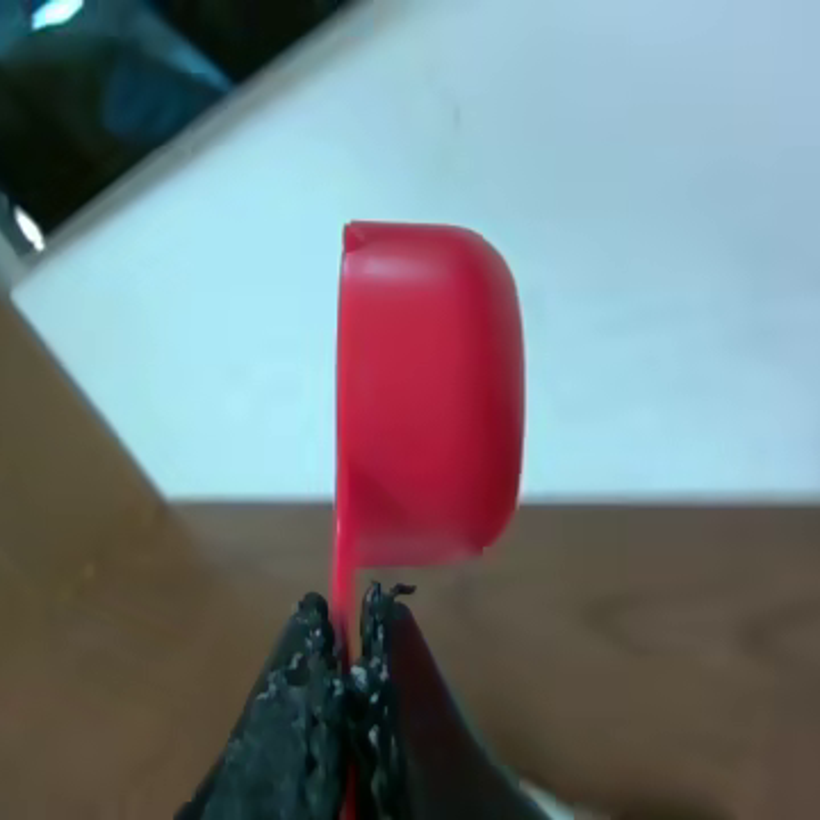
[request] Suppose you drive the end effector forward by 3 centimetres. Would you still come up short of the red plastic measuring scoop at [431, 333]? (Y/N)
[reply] N
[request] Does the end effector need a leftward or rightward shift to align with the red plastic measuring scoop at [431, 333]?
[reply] I'm going with right.
